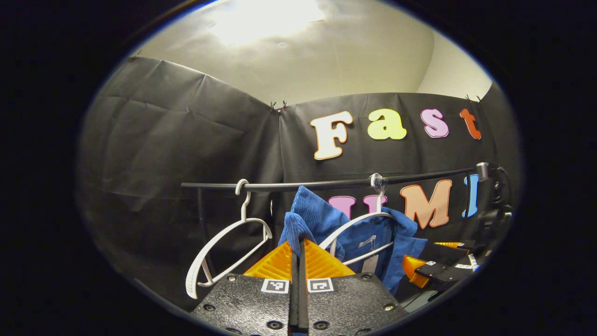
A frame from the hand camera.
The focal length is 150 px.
the spot at x=364, y=88–the spot at x=212, y=244 distance (millimetres): 1417
the spot at x=195, y=161 / the spot at x=254, y=117 distance (millimetres): 525
Distance (the spot at x=287, y=168, the spot at x=208, y=198) (millimetres): 551
less depth (the spot at x=208, y=198 vs the spot at x=212, y=244): spot at x=212, y=244
depth to the spot at x=254, y=117 (millimetres): 871
the spot at x=287, y=168 depth estimate (millimetres): 960
the spot at x=185, y=116 range from camera (millimetres): 460
